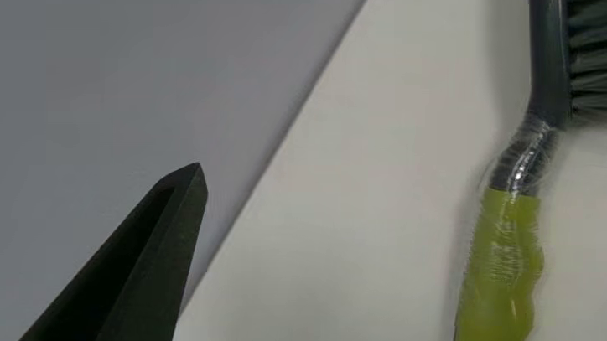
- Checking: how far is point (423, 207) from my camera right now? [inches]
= 9.6
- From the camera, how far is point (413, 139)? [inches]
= 9.9
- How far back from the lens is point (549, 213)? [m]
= 0.211
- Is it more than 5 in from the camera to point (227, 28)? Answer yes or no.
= Yes.
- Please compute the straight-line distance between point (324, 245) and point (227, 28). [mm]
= 115
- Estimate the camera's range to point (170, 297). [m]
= 0.100
